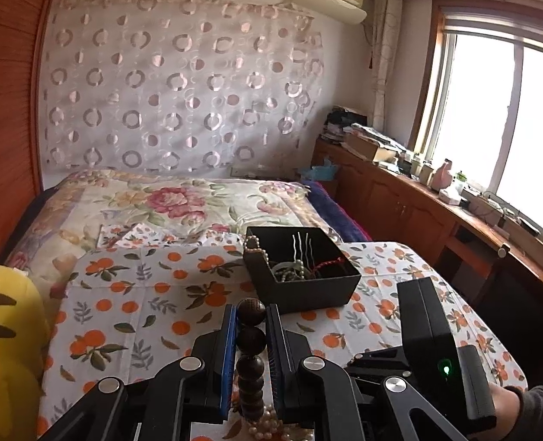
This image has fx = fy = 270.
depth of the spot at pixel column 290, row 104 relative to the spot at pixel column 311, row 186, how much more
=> 1.7 feet
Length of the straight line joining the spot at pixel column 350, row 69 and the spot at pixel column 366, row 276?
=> 7.8 feet
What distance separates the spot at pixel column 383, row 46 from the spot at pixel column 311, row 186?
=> 5.0 feet
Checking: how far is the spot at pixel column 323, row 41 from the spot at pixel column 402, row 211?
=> 5.3 feet
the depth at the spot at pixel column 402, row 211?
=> 5.1 feet
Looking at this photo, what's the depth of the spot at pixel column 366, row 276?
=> 1.5 feet
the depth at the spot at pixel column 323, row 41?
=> 6.4 feet
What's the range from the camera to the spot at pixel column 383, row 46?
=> 5.9 feet
